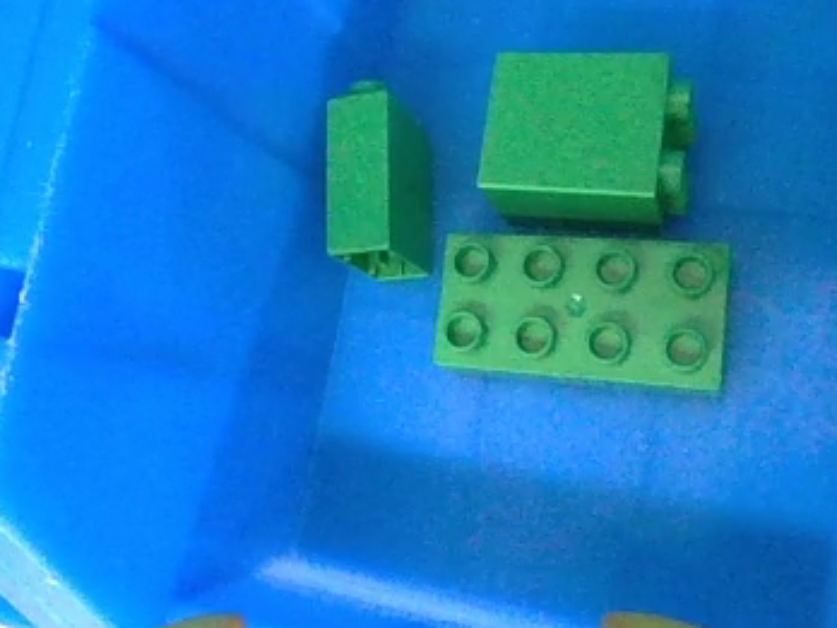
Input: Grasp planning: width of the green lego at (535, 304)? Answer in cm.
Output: 3.1 cm.
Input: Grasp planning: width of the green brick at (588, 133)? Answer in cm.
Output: 4.6 cm.
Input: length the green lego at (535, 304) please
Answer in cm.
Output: 6.1 cm.
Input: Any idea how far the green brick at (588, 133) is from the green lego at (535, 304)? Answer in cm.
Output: 3.9 cm.
